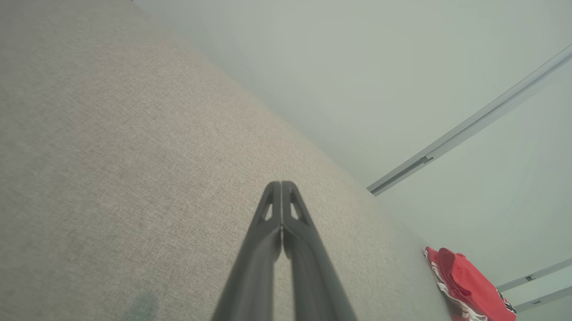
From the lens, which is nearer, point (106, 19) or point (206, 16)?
point (106, 19)

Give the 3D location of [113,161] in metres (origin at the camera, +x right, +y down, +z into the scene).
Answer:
(-0.130, 0.001, 0.179)

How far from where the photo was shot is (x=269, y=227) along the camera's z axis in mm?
79

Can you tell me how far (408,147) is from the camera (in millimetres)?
806

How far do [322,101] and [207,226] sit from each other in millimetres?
614

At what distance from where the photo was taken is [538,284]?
3.494 ft

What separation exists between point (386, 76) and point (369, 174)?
340 millimetres

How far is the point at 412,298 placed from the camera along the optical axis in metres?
0.353

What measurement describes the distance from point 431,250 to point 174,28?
2.769 ft

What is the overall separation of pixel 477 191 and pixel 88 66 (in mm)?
1139

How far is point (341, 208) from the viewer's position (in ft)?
1.250

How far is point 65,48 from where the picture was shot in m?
0.216

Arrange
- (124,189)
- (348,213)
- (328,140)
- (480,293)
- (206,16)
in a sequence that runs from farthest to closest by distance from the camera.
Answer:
(328,140) > (206,16) > (480,293) > (348,213) > (124,189)

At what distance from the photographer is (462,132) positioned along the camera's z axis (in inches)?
30.81

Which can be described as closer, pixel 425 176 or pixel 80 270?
pixel 80 270

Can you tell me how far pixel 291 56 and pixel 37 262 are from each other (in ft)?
2.187

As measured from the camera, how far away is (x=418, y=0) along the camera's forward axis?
0.588 metres

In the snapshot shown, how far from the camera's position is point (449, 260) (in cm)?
49.0

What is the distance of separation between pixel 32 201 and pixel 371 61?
723mm

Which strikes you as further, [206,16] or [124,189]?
[206,16]

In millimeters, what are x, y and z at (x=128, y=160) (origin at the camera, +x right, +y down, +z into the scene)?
(-124, 0, 188)

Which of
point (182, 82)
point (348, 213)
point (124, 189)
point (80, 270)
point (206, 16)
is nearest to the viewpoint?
point (80, 270)

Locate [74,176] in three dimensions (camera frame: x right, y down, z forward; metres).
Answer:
(-0.141, 0.011, 0.155)
